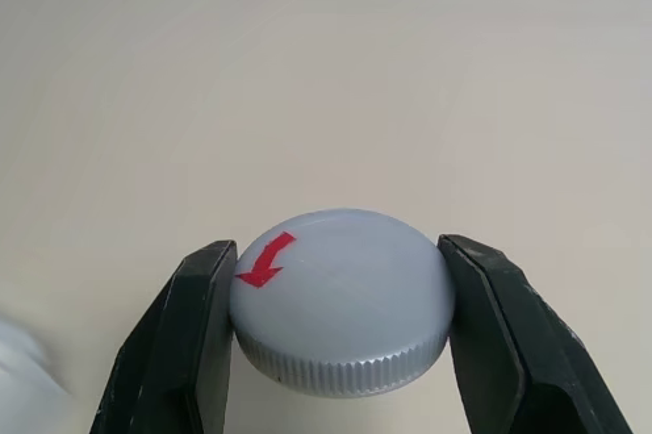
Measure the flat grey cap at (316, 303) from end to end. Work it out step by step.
Physical size ≈ 4.8 cm
Edge pixels: (230, 303), (454, 303)
Size in the image = 454 − 230 = 224 px
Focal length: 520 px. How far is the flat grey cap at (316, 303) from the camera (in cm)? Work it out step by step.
Distance = focal length × physical size / size in the image = 520 × 4.8 / 224 = 11.1 cm
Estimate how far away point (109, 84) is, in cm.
39.4
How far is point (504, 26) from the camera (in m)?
0.361
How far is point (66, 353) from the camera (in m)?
0.235
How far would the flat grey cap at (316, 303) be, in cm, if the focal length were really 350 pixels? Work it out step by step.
Distance = focal length × physical size / size in the image = 350 × 4.8 / 224 = 7.5 cm
